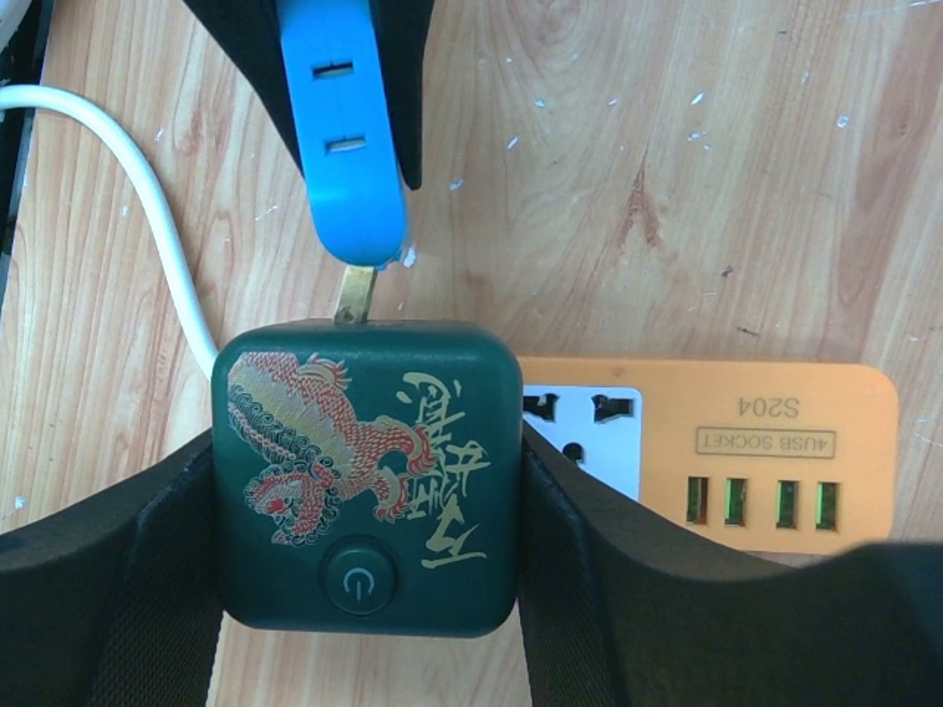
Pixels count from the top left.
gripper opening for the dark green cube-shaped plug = 5.4 cm.
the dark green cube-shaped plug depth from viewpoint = 11.1 cm.
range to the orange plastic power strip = 15.9 cm.
